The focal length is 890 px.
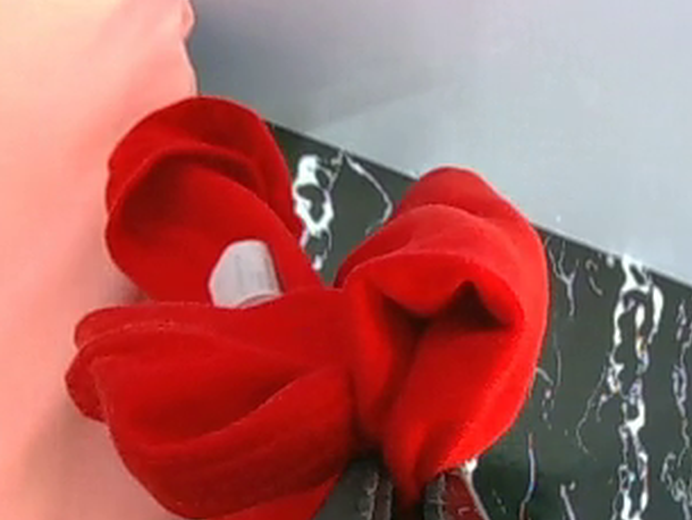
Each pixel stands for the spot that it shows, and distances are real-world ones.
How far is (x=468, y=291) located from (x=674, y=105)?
29.5 cm

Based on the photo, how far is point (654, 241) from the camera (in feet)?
1.786

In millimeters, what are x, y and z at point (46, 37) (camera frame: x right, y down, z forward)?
(-110, -81, 346)

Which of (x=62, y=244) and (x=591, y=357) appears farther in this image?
(x=591, y=357)

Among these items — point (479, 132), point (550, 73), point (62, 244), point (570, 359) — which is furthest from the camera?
point (570, 359)

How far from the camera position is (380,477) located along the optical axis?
0.123 meters

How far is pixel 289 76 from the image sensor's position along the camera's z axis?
1.438ft

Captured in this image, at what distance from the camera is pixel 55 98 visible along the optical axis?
344mm

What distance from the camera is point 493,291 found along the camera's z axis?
0.133m

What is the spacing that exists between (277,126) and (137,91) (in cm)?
14.1

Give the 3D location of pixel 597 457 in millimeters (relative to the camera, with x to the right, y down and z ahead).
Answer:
(157, 123, 533)

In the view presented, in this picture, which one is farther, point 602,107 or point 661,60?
point 602,107

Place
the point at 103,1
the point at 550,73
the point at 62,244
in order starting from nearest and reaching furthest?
the point at 62,244, the point at 103,1, the point at 550,73

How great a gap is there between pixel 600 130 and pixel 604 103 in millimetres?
28

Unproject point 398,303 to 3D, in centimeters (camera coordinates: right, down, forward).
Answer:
(0.8, 0.7, 13.9)

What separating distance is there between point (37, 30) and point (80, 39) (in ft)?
0.049

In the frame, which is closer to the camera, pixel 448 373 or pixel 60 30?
pixel 448 373

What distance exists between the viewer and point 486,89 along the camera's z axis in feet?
1.357

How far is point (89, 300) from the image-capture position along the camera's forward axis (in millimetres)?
334

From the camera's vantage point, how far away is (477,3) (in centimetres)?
35.3

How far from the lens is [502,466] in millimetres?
501

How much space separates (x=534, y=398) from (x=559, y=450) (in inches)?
1.42

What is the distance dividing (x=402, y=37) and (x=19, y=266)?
0.594 feet
